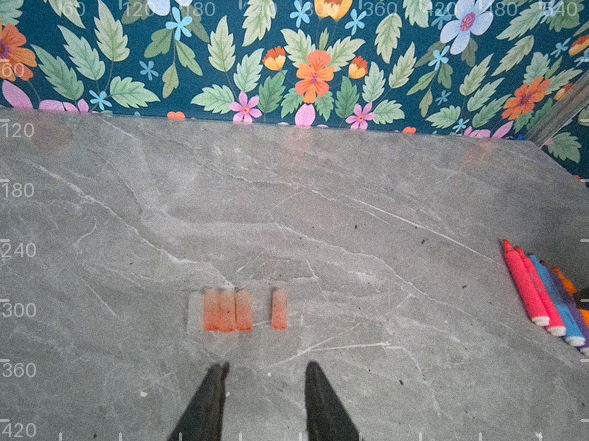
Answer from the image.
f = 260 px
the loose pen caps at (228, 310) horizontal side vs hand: left
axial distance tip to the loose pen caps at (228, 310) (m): 0.132
